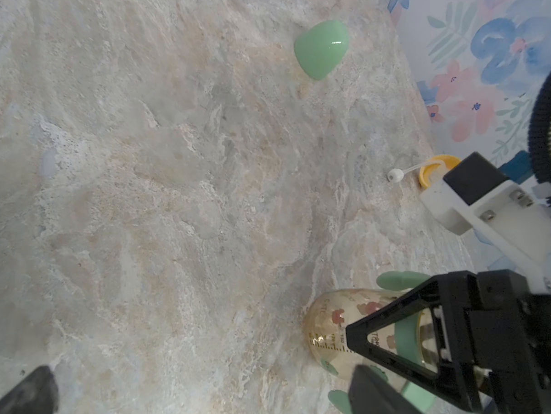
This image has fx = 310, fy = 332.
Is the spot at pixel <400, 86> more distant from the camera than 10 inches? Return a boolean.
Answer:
true
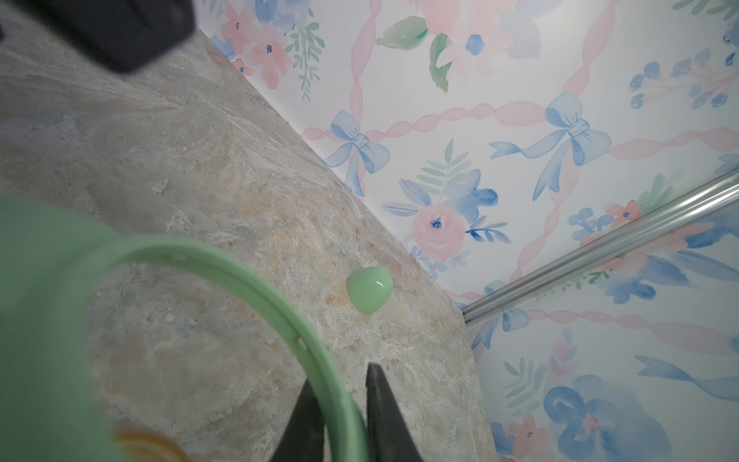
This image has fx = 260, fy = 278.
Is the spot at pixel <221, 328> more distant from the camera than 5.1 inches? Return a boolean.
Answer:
true
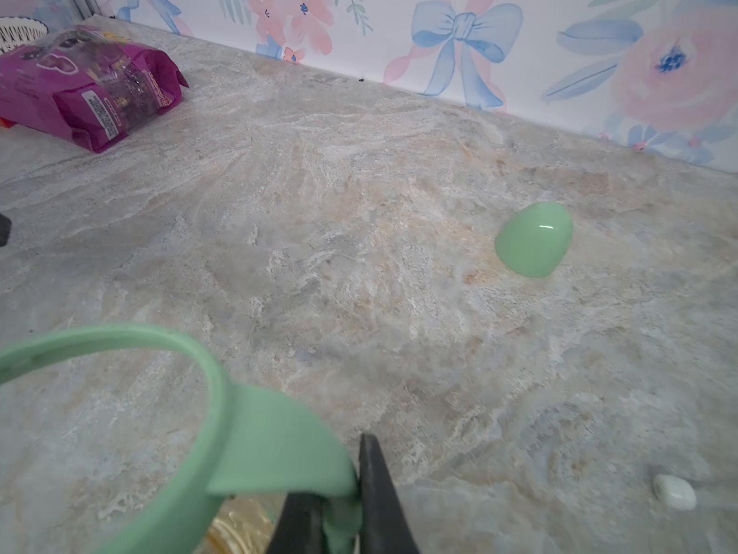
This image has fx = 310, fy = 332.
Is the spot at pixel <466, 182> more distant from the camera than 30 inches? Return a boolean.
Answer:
false
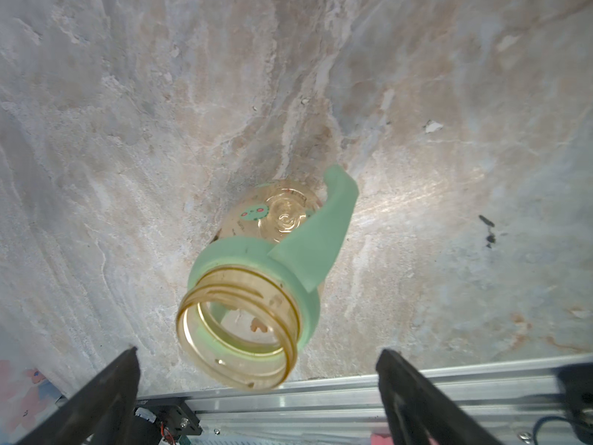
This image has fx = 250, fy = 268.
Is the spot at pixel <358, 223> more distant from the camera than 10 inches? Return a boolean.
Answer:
false
